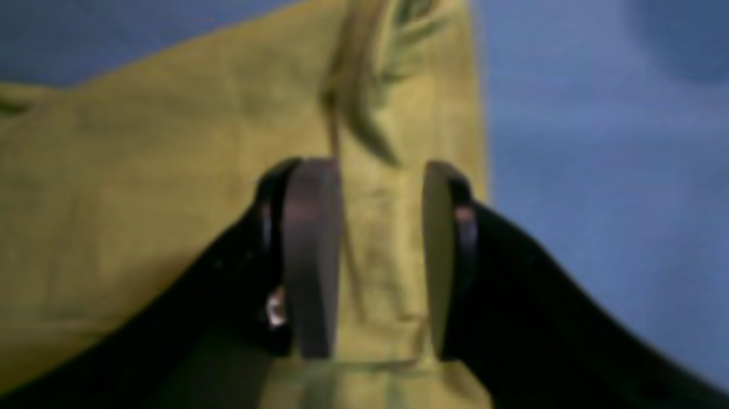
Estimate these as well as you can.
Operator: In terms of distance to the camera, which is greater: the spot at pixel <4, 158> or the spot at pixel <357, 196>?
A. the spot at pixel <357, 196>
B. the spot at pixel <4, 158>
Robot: B
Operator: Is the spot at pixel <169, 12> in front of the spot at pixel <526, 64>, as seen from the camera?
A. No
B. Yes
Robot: A
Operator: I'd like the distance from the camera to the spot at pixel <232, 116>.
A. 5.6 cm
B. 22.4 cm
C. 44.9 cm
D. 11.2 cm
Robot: B
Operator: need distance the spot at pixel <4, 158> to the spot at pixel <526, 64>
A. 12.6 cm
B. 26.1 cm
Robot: B
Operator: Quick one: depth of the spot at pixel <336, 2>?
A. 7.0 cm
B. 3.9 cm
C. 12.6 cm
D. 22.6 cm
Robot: D
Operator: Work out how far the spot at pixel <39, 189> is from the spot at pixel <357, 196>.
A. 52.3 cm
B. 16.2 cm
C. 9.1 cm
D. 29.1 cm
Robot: B
